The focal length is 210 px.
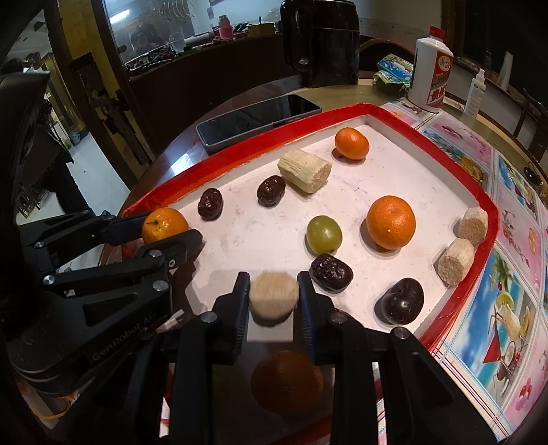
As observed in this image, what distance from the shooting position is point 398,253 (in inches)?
5.23

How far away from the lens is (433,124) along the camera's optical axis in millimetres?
248

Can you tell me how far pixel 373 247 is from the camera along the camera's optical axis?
0.138 m

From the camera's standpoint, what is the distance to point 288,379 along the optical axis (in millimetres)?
76

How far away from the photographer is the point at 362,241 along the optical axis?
0.141 m

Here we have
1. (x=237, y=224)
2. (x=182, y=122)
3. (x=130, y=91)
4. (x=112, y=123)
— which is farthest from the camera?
(x=182, y=122)

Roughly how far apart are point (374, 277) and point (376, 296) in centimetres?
1.3

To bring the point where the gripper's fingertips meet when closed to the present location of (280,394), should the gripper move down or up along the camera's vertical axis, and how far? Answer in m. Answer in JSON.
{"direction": "down", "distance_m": 0.040}

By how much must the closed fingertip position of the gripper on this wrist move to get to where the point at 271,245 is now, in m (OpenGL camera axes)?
(-0.001, 0.022, -0.018)

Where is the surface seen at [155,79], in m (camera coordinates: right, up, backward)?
(-0.559, 0.699, -0.714)

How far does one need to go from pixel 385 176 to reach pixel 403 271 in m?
0.093

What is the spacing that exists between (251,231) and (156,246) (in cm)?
7.2

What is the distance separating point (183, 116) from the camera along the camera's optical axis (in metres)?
0.955

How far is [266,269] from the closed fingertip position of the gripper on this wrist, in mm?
12

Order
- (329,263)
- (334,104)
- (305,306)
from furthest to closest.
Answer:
(334,104) > (329,263) > (305,306)

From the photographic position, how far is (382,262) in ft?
0.430

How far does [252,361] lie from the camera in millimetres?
106

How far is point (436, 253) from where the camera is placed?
12.8 cm

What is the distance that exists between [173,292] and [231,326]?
0.081m

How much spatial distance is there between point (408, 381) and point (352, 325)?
0.034 meters

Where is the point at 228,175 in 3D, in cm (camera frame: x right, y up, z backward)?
(-3.9, 4.5, -18.5)

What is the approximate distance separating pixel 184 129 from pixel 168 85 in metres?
0.283

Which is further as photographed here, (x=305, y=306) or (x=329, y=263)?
(x=329, y=263)

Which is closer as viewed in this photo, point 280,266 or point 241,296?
point 241,296

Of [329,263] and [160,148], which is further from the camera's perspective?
[160,148]

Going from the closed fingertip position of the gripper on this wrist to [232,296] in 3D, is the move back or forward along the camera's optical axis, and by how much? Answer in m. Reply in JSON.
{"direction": "back", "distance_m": 0.036}

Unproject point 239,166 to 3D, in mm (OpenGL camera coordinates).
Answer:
(-29, 54, -186)
